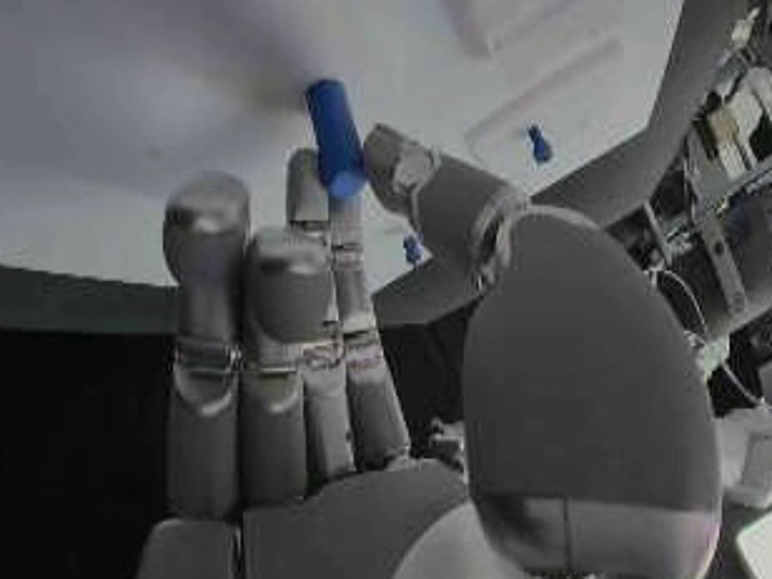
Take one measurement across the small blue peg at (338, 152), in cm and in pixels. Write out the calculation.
Physical span ≈ 4.1 cm
Endpoints: (326, 82), (346, 198)
Span in the image = √((346 - 326)² + (198 - 82)²) = 118 px
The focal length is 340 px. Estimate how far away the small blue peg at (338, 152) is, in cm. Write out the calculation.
Depth = focal length · physical span / span in the image = 340 · 4.1 / 118 = 11.8 cm
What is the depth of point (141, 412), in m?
0.270
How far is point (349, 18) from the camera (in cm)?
11.4
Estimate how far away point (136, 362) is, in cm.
27.9
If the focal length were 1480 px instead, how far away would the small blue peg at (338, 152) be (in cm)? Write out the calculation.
Depth = focal length · physical span / span in the image = 1480 · 4.1 / 118 = 51.4 cm
